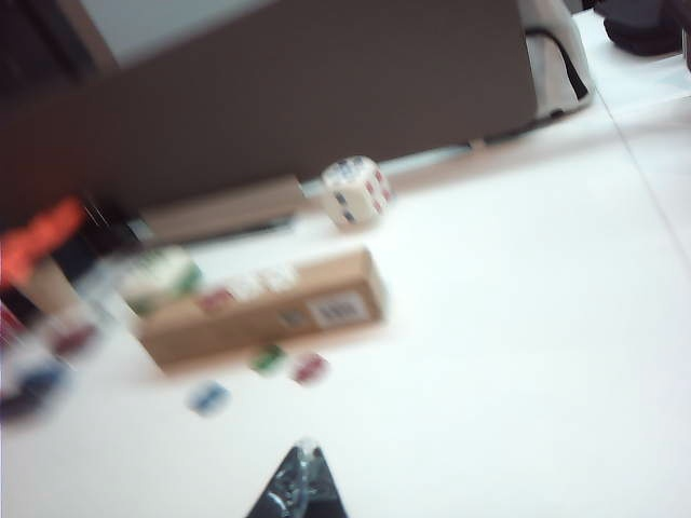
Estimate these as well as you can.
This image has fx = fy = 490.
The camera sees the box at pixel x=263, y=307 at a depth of 54.5 centimeters.
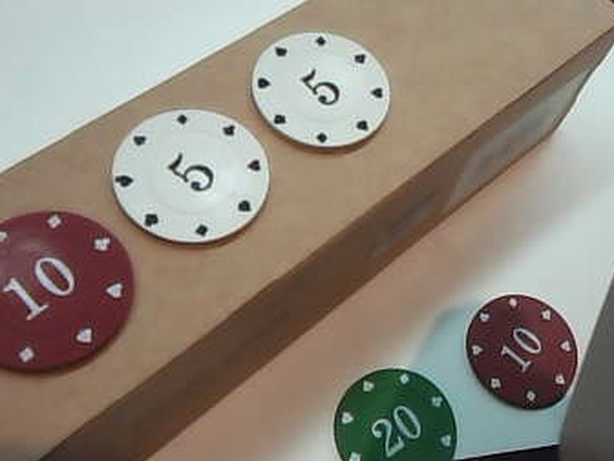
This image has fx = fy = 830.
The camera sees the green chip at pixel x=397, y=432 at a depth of 25.8 centimeters.
